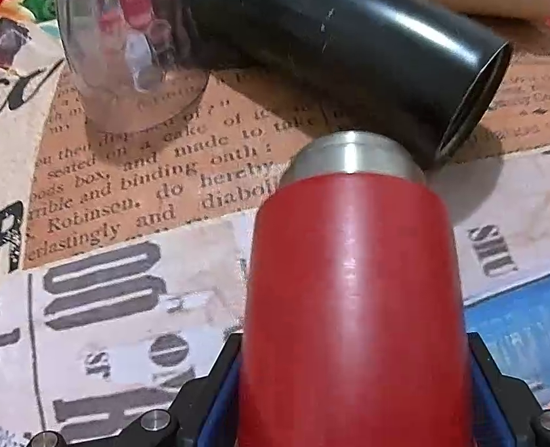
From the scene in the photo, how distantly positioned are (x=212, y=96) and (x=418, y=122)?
0.112 m

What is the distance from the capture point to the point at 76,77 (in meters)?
0.178

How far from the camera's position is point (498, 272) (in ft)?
0.465

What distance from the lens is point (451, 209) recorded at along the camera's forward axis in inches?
6.24

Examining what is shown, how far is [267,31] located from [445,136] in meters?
0.094

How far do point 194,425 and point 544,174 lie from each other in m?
0.184

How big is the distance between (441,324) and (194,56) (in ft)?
0.600

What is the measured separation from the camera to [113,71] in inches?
6.67

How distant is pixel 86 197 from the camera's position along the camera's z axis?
0.593 ft

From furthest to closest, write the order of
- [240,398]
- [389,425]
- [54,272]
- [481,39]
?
1. [54,272]
2. [481,39]
3. [240,398]
4. [389,425]

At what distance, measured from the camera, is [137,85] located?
180 millimetres

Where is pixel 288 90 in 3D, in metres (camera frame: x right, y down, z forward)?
(0.005, -0.068, 0.201)

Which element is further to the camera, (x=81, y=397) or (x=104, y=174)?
(x=104, y=174)

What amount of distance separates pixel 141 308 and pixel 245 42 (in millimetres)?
132

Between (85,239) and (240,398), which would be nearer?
(240,398)

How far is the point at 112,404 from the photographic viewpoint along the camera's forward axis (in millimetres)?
131

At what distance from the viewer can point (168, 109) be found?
19.7cm

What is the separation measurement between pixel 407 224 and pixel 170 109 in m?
0.148

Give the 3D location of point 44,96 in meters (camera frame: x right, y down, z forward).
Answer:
(-0.157, -0.083, 0.228)

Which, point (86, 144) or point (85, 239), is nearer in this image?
point (85, 239)

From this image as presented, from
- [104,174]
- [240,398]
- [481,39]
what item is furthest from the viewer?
[104,174]

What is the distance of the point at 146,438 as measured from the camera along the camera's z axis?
0.237 ft

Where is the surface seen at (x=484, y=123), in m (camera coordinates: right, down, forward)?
(0.104, -0.053, 0.181)
